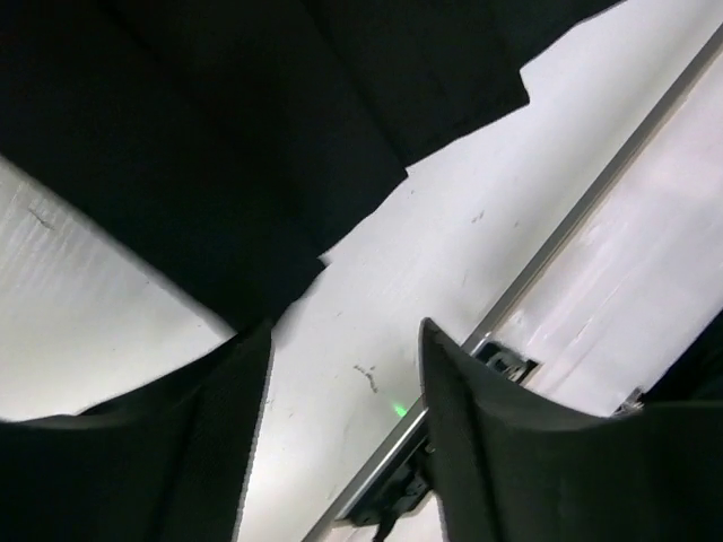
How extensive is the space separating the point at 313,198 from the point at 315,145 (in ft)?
0.075

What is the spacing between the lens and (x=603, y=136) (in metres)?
0.289

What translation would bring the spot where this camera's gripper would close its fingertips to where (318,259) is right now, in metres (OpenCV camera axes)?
(-0.014, -0.024, 0.061)

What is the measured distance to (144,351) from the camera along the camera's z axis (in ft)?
0.630

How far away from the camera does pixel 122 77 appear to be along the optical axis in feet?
0.432

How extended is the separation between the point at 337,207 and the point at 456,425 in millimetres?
126

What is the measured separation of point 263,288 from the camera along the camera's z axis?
0.651 feet

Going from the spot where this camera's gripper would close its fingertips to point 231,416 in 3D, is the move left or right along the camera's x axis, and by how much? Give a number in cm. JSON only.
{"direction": "left", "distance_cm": 2.4}

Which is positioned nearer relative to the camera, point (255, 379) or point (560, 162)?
point (255, 379)

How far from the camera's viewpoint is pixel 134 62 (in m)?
0.132

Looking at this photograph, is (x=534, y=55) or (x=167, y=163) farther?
(x=534, y=55)

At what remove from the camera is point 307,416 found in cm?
28.0

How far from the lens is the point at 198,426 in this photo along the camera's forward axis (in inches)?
3.30

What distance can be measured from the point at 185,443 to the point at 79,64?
11.3 centimetres

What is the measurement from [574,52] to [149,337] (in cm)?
25.4

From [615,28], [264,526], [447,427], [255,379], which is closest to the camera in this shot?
[447,427]

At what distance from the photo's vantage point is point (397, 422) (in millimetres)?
346

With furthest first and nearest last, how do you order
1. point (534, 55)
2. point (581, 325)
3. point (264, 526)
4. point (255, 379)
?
point (581, 325) > point (264, 526) > point (534, 55) > point (255, 379)

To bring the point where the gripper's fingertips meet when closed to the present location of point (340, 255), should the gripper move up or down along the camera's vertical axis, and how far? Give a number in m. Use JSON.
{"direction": "up", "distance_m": 0.026}

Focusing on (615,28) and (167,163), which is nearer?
(167,163)

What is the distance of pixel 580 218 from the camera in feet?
1.057

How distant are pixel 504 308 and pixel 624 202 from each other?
0.412ft

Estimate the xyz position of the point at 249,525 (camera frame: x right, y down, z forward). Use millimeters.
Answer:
(-80, 177, 312)

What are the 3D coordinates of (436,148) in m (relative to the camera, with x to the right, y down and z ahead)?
(0.036, -0.061, 0.212)

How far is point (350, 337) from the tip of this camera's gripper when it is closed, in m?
0.113

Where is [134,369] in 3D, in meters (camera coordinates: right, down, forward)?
(-0.100, 0.042, 0.194)

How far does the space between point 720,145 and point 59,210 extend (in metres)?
0.479
